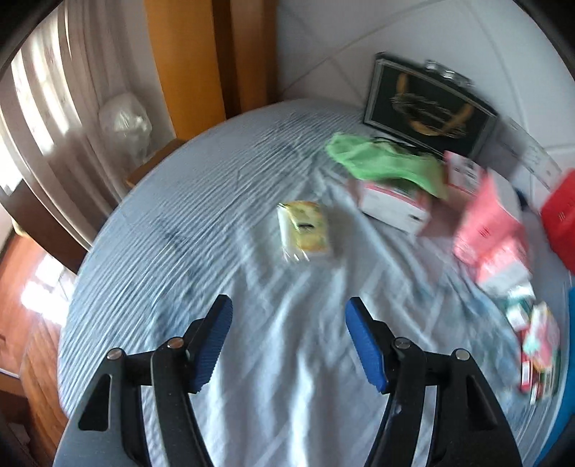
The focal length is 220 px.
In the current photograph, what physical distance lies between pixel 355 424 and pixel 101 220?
1477mm

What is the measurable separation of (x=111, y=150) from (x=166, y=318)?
110.3cm

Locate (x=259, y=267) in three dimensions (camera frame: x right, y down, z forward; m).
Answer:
(-0.030, 0.027, 0.242)

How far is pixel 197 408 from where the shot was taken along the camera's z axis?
154mm

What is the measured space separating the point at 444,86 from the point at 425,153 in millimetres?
182

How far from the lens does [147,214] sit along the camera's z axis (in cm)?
28.0

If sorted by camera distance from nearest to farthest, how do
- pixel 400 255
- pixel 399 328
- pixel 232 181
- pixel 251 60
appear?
1. pixel 399 328
2. pixel 400 255
3. pixel 232 181
4. pixel 251 60

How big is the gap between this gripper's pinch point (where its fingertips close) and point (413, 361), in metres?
0.083

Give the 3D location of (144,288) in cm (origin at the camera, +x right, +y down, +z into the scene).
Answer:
(-17.0, 5.5, 22.1)

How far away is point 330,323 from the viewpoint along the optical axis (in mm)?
209

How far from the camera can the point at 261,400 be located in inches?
6.52

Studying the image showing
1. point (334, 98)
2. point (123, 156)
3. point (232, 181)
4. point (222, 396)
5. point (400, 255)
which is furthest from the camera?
point (123, 156)

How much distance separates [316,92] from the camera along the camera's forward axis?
1.699ft

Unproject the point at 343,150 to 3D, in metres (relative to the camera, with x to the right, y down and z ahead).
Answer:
(0.080, -0.130, 0.285)

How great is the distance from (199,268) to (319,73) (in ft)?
1.878

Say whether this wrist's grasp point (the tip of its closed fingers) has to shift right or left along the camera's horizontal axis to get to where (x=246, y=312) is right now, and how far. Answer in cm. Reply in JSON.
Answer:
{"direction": "left", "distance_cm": 4.0}

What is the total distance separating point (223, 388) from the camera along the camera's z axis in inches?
6.65

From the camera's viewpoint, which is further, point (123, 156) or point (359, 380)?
point (123, 156)

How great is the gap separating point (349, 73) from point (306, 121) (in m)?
0.212

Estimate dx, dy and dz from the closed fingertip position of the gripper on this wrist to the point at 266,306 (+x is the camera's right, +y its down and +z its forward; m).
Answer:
(-0.021, 0.030, 0.088)

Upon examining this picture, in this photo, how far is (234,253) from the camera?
0.824 ft

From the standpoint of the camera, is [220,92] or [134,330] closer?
[134,330]

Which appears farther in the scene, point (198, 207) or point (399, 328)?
point (198, 207)

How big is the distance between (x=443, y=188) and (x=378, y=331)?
267 mm

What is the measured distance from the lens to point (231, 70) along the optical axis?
0.467m

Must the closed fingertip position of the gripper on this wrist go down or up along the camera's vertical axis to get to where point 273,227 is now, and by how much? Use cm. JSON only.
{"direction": "up", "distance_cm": 5.4}

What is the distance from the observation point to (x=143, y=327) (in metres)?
0.196
